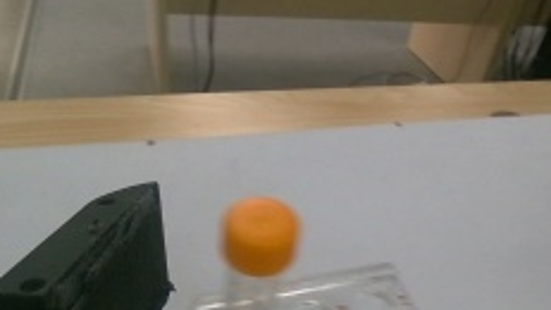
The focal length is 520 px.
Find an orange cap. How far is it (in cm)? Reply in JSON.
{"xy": [261, 220], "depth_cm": 13.8}
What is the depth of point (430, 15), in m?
1.640
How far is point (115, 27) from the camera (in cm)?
211.1
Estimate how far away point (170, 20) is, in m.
1.541
